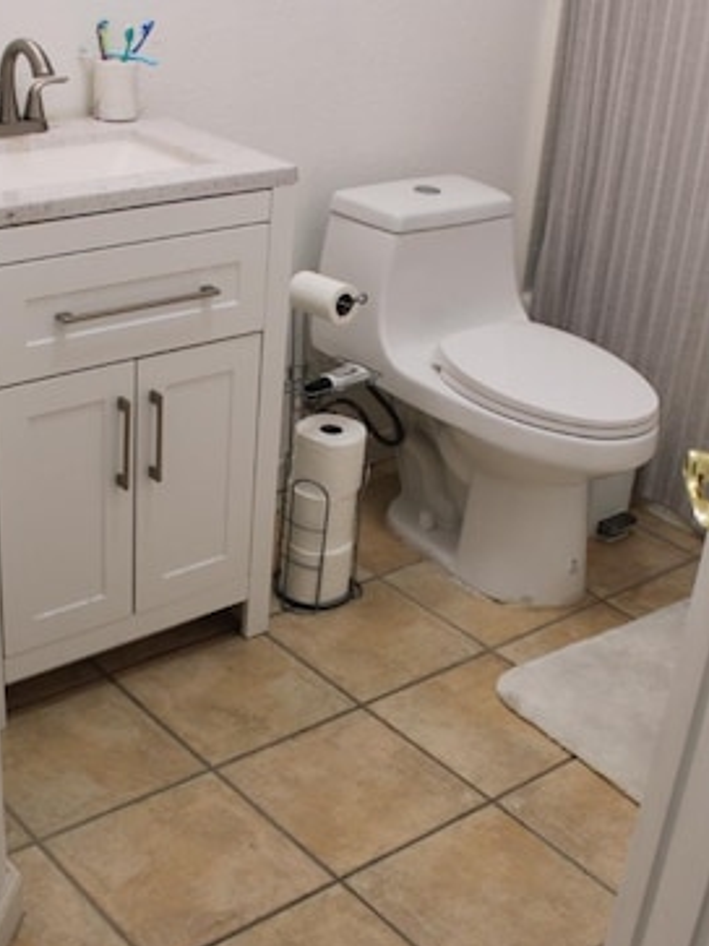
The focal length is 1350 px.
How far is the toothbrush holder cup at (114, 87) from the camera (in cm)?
234.2
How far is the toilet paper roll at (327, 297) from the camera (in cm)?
242.2
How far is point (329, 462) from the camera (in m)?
2.576
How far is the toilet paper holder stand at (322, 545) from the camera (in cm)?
264.6
